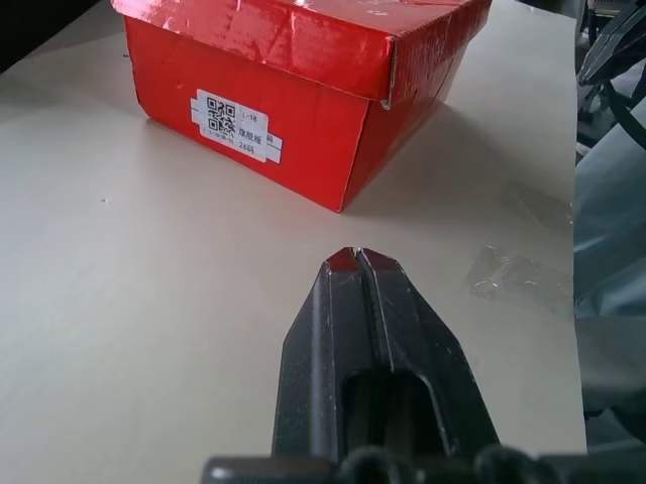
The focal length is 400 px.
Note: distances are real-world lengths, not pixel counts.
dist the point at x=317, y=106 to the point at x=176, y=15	8.0 centimetres
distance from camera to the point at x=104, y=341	14.1 centimetres
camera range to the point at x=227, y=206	20.4 centimetres
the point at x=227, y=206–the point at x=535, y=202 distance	20.1 centimetres
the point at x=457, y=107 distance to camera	35.0 centimetres
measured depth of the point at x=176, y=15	18.6 centimetres
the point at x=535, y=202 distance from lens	26.6 centimetres
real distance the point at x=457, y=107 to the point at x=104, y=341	32.6 centimetres
